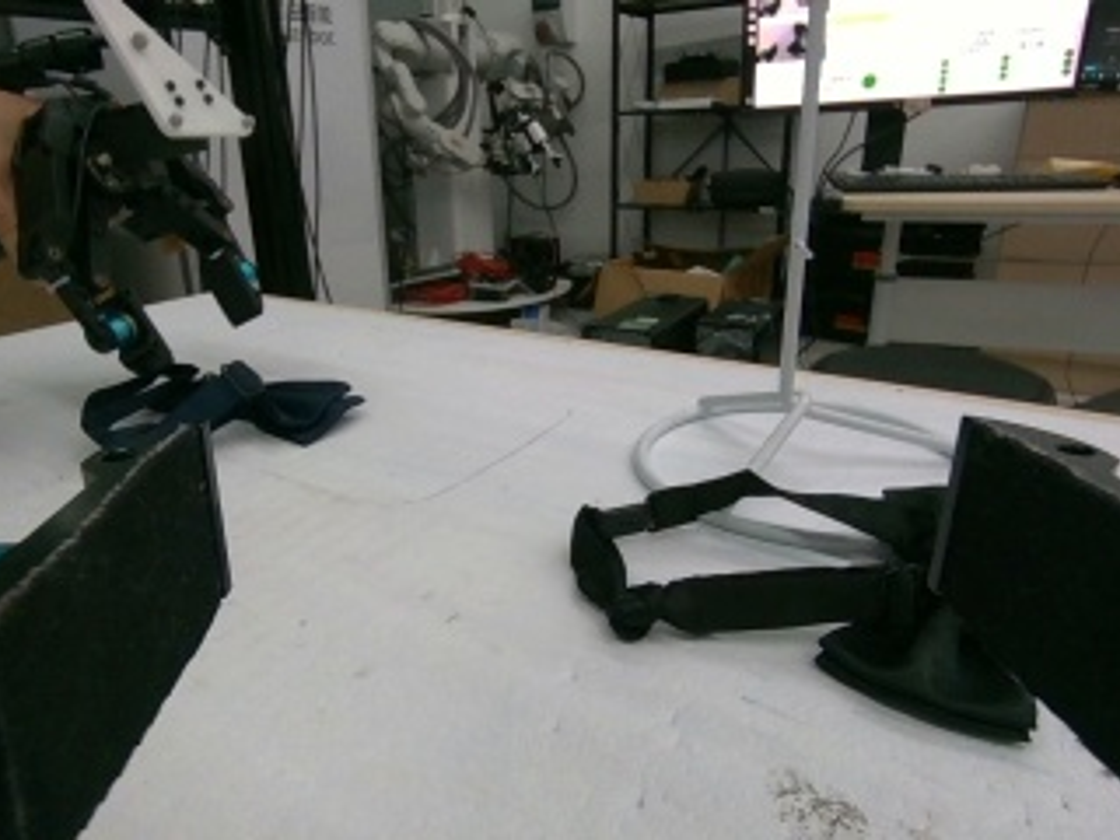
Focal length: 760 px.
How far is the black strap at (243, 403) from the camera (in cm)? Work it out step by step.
Real span ≈ 13.2 cm
Endpoints: (81, 410), (361, 399)
Apparent span = √((361 − 81)² + (410 − 399)²) = 280 px
Depth = focal length × real span ÷ apparent span = 760 × 13.2 ÷ 280 = 35.8 cm
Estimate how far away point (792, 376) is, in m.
0.302
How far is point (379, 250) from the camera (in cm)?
269.7
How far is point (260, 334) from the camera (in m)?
0.560
